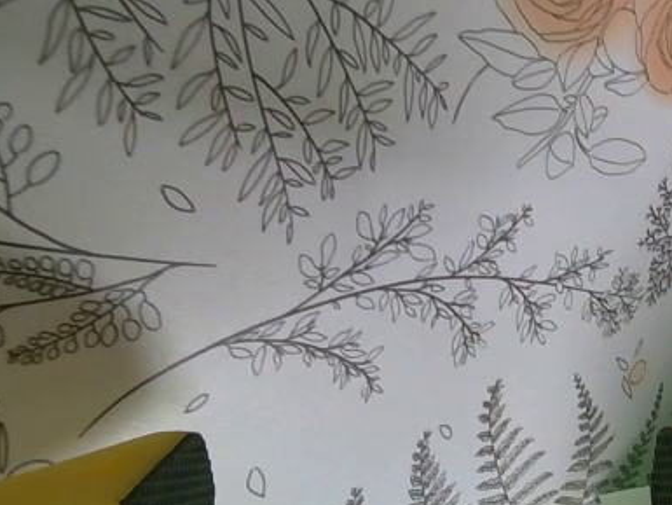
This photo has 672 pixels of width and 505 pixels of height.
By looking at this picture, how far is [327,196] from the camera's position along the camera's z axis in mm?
109

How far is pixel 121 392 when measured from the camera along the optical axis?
4.10 inches

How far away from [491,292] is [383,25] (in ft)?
0.198

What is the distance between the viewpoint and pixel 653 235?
161mm

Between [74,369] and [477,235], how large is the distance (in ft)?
0.238

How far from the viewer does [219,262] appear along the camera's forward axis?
0.104 metres

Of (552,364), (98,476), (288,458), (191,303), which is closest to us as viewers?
(98,476)

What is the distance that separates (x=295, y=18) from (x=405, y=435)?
0.279ft

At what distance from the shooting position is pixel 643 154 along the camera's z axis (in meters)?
0.148

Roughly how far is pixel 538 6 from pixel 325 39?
44mm

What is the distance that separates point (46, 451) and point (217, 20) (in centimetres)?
6.4

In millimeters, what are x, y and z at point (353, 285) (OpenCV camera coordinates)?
(3, 6, 119)

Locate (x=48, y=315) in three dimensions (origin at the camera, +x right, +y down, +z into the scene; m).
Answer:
(-0.037, 0.008, 0.095)

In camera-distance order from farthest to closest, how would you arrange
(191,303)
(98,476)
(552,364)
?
(552,364) > (191,303) > (98,476)

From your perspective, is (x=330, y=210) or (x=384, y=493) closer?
(x=330, y=210)

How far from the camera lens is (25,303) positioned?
93 mm

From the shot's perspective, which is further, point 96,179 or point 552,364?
point 552,364

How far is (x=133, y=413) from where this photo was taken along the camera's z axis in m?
0.106

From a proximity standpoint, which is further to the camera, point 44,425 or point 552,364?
point 552,364

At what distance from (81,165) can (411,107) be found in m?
0.051

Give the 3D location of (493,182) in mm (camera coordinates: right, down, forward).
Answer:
(30, -13, 127)

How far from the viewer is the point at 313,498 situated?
0.434ft

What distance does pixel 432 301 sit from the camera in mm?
130
